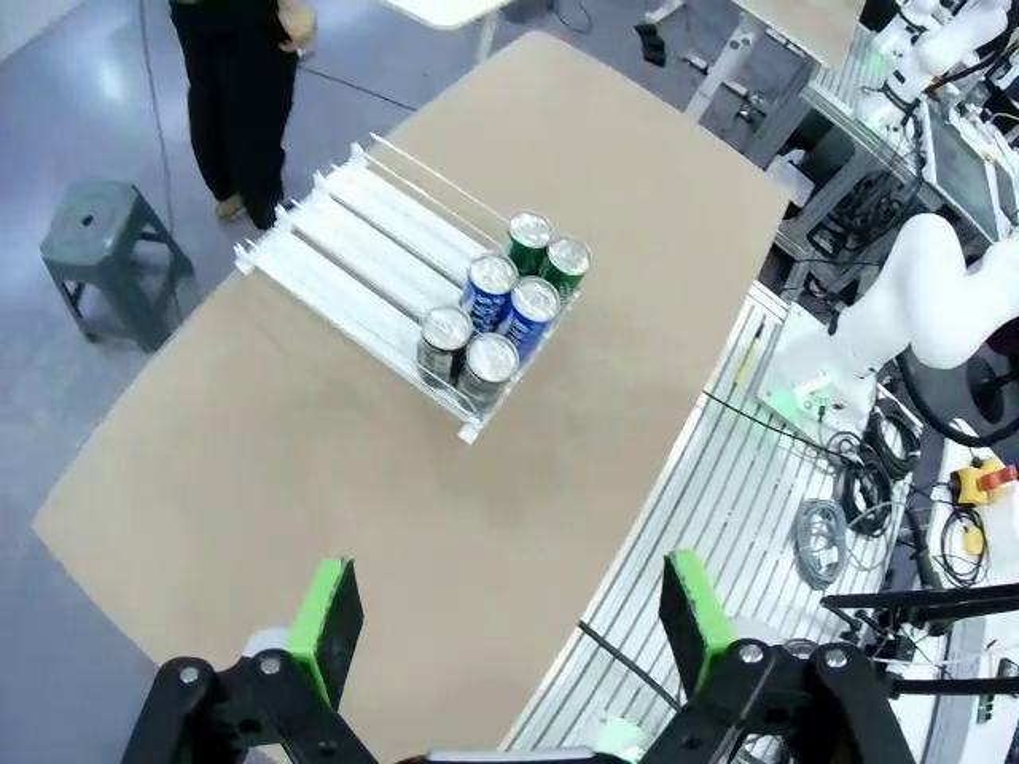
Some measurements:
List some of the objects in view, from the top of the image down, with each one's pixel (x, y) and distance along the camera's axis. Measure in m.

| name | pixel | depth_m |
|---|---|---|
| gray plastic stool | [96, 228] | 1.121 |
| green soda can | [529, 233] | 0.619 |
| green soda can | [566, 261] | 0.614 |
| blue soda can | [491, 279] | 0.587 |
| blue soda can | [534, 303] | 0.586 |
| silver soda can | [446, 331] | 0.574 |
| silver soda can | [492, 360] | 0.575 |

